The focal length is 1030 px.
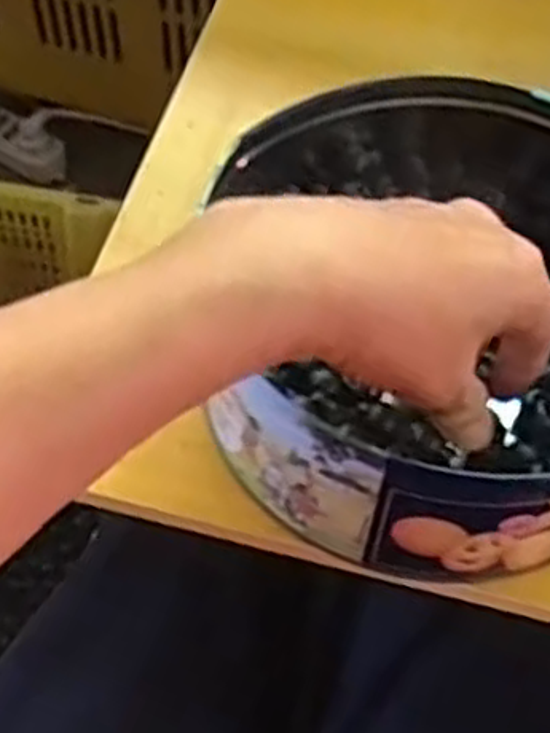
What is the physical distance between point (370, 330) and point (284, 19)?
1.042 ft

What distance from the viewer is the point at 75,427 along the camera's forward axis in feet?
0.891

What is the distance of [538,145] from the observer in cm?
45.4

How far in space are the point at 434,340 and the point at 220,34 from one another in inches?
11.94

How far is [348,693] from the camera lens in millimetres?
509

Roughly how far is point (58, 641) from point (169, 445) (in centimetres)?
15.5

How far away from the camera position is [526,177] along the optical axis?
450 millimetres

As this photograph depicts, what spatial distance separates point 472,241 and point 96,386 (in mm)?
131

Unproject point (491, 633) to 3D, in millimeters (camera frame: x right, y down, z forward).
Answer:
(99, 122, 460)

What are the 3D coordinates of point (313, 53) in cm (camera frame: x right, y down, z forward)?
(2.0, -16.1, 56.7)

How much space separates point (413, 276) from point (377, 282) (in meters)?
0.014

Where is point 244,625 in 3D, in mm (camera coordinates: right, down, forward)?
(-16, 136, 527)

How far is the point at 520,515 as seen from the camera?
0.348 meters

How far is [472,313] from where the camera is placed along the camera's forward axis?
0.327m

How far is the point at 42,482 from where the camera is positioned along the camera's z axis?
0.894 feet

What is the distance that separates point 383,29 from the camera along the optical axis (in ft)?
1.892

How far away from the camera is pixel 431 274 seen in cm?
31.2

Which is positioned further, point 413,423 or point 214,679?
point 214,679

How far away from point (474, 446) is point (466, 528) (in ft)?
0.158
